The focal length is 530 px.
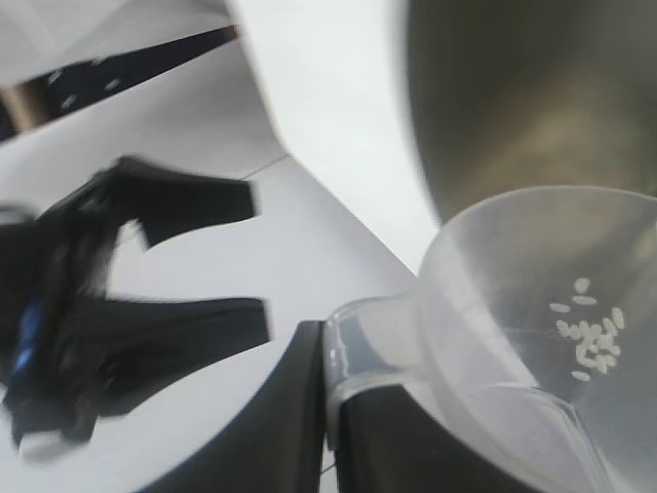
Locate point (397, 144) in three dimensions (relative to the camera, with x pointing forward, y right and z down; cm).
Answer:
(37.9, 4.5, -6.3)

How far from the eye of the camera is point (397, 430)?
2.97 inches

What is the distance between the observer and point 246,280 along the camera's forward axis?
0.647 m

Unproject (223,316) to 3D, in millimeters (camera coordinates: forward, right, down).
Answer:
(206, -43, 33)

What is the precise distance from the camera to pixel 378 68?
1.165 feet

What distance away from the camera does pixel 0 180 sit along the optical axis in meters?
0.760

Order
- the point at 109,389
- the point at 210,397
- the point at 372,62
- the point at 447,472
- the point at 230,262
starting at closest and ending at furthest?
the point at 447,472 < the point at 109,389 < the point at 372,62 < the point at 210,397 < the point at 230,262

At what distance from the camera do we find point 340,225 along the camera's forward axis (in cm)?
70.5

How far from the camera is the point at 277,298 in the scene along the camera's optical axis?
2.053 feet

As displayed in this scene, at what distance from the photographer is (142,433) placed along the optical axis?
534 mm

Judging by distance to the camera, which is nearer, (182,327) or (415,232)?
(182,327)

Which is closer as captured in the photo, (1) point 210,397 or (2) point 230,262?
(1) point 210,397

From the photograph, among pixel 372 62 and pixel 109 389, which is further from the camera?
pixel 372 62

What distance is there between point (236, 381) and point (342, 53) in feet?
1.166

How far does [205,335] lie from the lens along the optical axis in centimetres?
20.6

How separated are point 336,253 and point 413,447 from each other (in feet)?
1.973

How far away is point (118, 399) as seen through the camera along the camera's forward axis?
0.197m

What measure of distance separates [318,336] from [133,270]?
2.003 ft

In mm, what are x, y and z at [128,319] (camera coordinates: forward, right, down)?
(190, -73, 31)

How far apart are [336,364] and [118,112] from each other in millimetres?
860

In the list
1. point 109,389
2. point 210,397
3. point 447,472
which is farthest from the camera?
point 210,397

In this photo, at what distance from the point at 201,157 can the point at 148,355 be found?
0.642 meters

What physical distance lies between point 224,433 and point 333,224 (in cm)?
63.3
